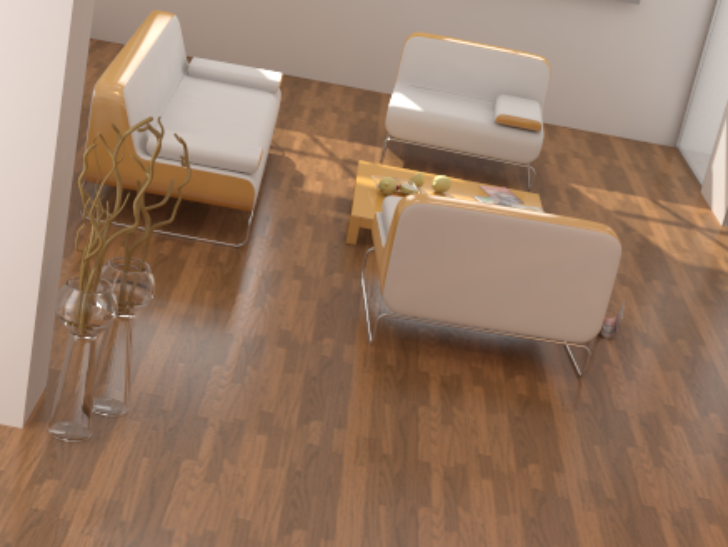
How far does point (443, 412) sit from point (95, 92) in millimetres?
2292

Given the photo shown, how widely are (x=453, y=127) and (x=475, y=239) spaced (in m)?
2.79

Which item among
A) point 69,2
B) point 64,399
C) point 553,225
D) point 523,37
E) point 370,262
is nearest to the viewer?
point 69,2

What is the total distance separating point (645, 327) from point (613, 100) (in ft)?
12.5

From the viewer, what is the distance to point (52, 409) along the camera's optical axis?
4885 millimetres

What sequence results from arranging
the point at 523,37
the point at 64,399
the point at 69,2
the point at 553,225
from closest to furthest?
the point at 69,2 < the point at 64,399 < the point at 553,225 < the point at 523,37

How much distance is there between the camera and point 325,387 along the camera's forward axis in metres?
5.67

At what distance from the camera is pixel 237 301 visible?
20.7ft

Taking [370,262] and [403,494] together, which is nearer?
[403,494]

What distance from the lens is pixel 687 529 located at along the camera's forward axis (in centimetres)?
517

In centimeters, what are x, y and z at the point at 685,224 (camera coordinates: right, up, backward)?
(185, 28, -878)

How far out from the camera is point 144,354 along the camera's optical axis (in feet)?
18.4

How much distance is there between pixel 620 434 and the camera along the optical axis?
5.81m

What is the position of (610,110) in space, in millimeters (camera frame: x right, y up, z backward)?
(1700, 1125, -10507)

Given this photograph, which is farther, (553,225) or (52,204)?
(553,225)

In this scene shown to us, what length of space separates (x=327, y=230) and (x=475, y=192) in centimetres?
100

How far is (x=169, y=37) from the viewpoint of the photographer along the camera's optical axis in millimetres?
8108

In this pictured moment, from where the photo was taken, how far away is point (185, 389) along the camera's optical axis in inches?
213

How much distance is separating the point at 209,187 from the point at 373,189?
117 centimetres

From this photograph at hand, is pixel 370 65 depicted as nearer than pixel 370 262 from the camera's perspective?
No

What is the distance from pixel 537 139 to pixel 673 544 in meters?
3.99

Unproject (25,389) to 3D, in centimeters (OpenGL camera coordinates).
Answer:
(-112, -38, -483)

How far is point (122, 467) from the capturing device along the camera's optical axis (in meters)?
4.77
